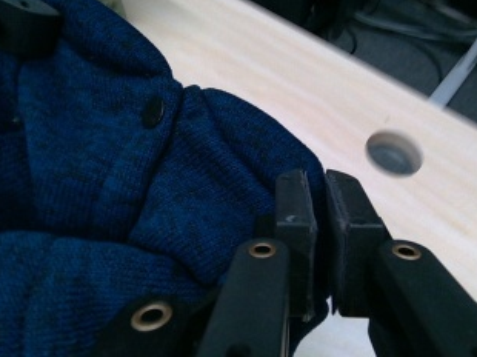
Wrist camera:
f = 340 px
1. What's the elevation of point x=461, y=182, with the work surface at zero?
0.000 m
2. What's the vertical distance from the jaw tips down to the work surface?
0.124 m
